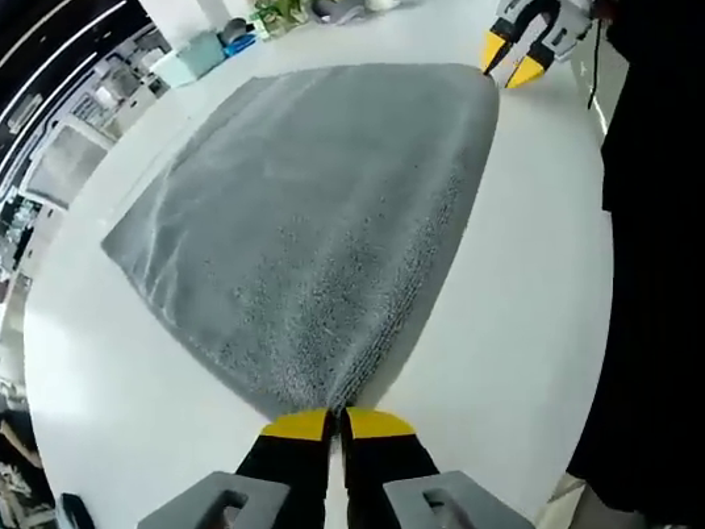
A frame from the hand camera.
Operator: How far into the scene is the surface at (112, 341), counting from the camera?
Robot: 18.8 centimetres.
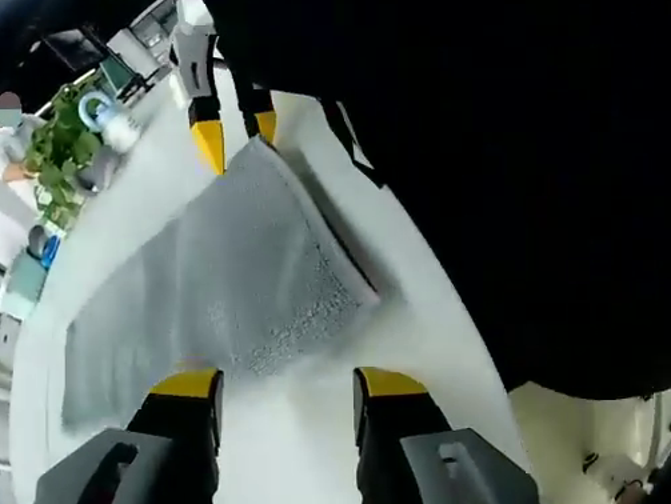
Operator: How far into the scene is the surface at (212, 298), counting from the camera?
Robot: 18.2 centimetres.
